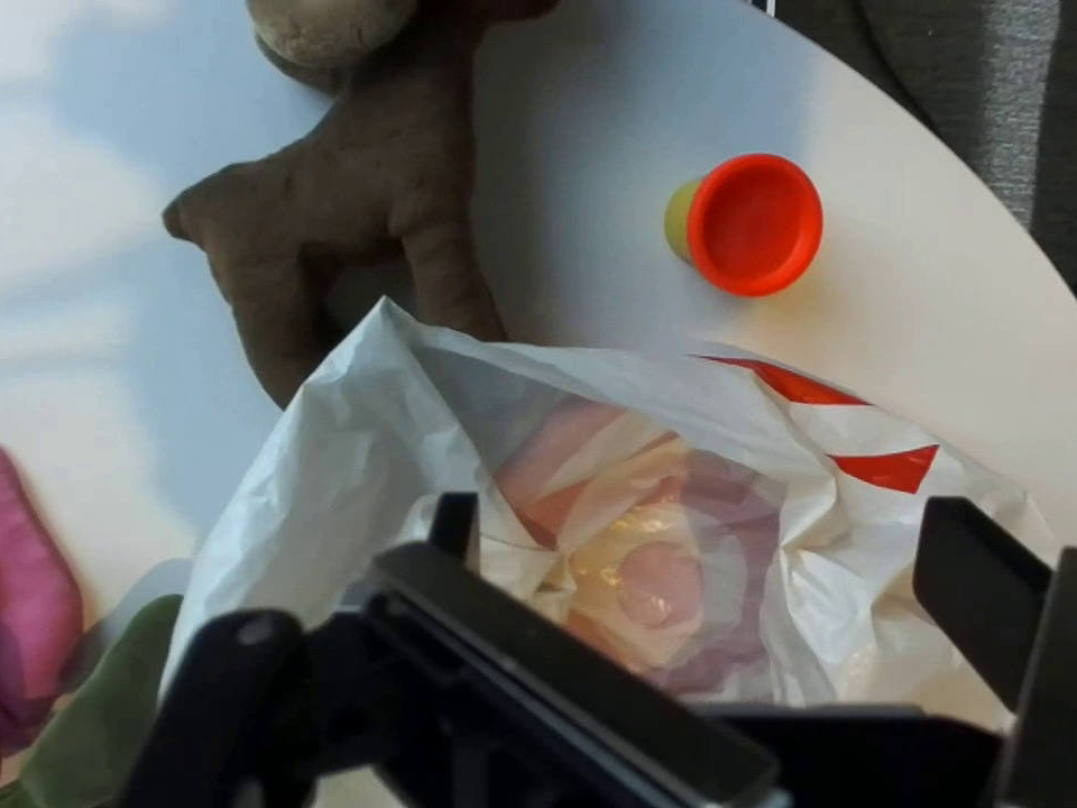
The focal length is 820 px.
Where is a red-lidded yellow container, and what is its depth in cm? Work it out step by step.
Pixel: (747, 225)
Edges: (689, 262), (816, 190)
Size in the image = √((816 - 689)² + (262 - 190)²) = 146 px
Physical size ≈ 5.3 cm
Distance = focal length · physical size / size in the image = 820 · 5.3 / 146 = 29.8 cm
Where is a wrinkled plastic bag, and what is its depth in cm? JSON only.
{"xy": [347, 477], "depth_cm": 27.7}
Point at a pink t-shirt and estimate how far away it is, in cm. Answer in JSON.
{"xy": [27, 567], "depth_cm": 33.9}
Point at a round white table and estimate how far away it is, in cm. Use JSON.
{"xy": [947, 269], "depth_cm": 38.2}
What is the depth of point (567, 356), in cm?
28.5
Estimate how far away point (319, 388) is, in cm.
26.4
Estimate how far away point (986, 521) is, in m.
0.148
